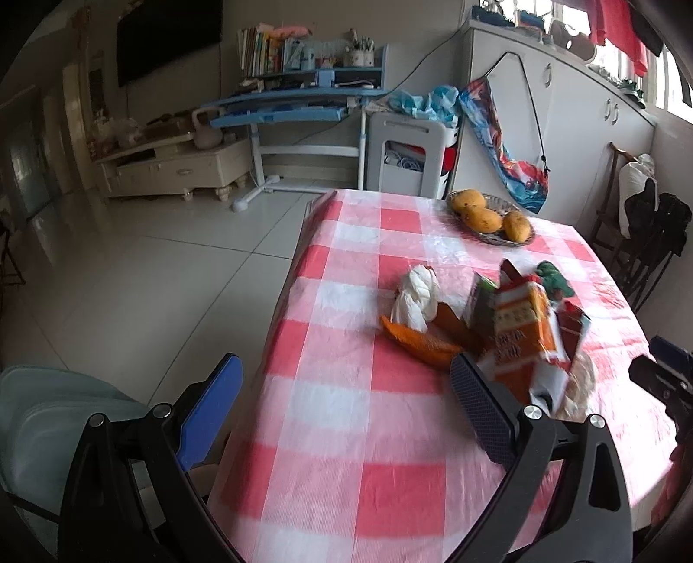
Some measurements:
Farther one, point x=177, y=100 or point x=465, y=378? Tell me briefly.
The more distant is point x=177, y=100.

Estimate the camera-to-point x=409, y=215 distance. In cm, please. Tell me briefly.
36.7cm or so.

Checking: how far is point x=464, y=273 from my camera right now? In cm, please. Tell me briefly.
Close to 28.2cm.

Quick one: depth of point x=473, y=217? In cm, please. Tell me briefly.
It's about 32.1cm away.

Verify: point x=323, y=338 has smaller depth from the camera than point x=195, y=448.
no

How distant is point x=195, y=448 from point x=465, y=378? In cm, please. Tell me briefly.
It comes to 10.1cm.

